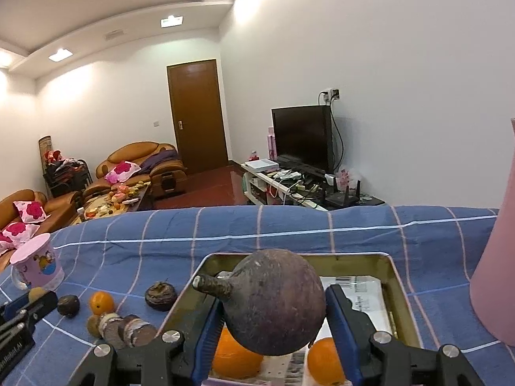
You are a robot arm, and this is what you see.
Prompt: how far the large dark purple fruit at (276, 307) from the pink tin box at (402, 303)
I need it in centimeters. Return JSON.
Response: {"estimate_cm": 15.1}

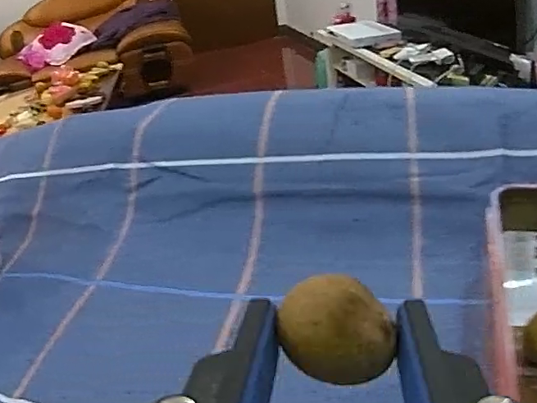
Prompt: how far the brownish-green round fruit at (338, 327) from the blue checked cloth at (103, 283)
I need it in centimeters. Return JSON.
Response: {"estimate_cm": 21.2}

